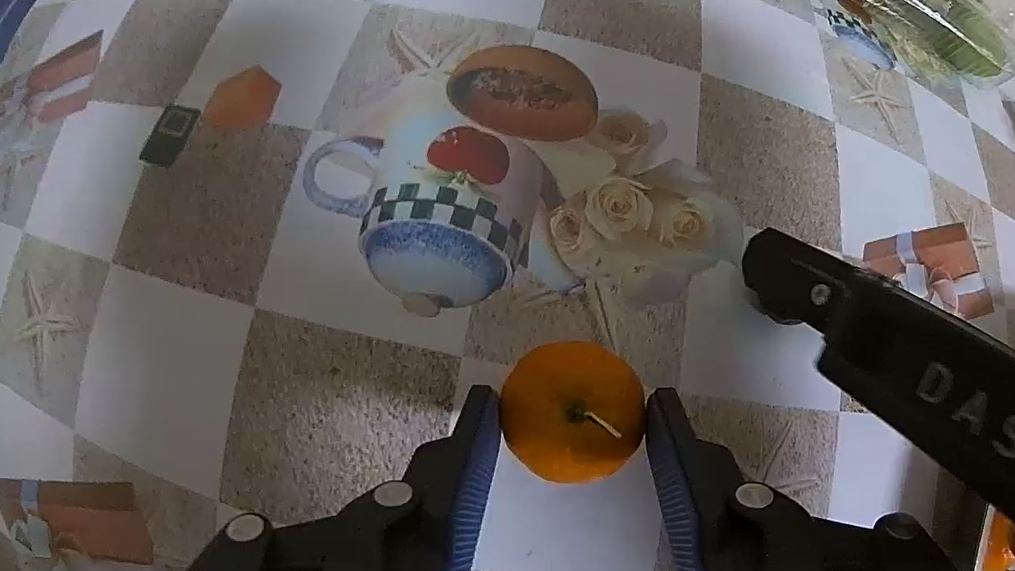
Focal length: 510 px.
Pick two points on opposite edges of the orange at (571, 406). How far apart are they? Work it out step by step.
Real span ≈ 3.5 cm
Opposite edges: (567, 341), (577, 482)
Apparent span = √((577 − 567)² + (482 − 341)²) = 141 px
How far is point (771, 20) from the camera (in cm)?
20.4
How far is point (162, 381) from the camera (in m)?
0.115
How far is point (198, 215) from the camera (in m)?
0.132
